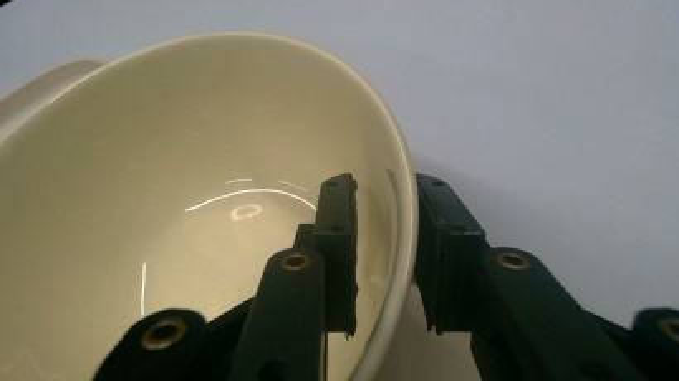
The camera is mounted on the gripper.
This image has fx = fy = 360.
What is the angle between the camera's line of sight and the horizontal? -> 56 deg.
